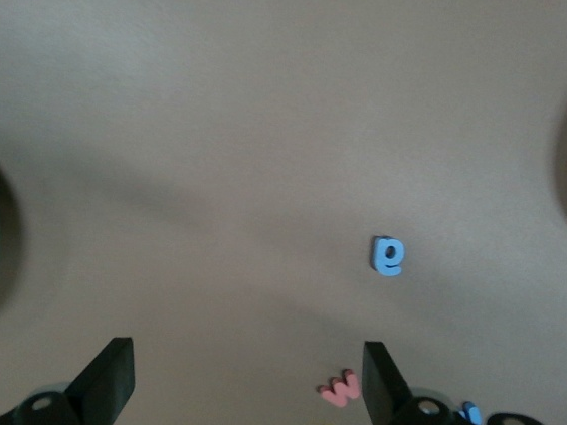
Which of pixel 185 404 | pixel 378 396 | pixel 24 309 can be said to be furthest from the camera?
pixel 185 404

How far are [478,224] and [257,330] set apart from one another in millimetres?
216

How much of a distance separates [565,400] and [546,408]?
20 millimetres

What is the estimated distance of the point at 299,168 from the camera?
32.6cm

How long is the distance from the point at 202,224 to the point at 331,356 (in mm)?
168

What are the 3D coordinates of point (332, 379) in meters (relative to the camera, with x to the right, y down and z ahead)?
(0.045, 0.155, 0.361)

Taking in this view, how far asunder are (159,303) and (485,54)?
34.5 cm

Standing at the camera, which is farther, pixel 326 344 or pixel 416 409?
pixel 326 344

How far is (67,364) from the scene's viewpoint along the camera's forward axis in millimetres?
336

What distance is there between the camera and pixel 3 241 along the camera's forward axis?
31.4 cm

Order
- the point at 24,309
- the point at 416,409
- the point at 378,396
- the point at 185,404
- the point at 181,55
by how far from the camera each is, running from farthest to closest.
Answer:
1. the point at 185,404
2. the point at 24,309
3. the point at 181,55
4. the point at 378,396
5. the point at 416,409

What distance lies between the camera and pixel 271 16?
304mm

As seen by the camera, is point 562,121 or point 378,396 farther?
point 562,121

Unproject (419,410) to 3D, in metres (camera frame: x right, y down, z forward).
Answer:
(0.036, 0.053, 0.104)

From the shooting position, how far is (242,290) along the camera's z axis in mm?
339

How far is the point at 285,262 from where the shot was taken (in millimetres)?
338

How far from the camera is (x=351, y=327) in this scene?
13.93 inches

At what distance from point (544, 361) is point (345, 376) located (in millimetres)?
194

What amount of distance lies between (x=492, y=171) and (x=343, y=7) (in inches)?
7.35

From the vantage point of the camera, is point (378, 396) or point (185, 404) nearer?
point (378, 396)

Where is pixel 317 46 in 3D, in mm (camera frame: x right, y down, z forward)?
(27, -132, 310)

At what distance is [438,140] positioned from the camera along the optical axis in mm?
332

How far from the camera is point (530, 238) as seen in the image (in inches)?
13.93
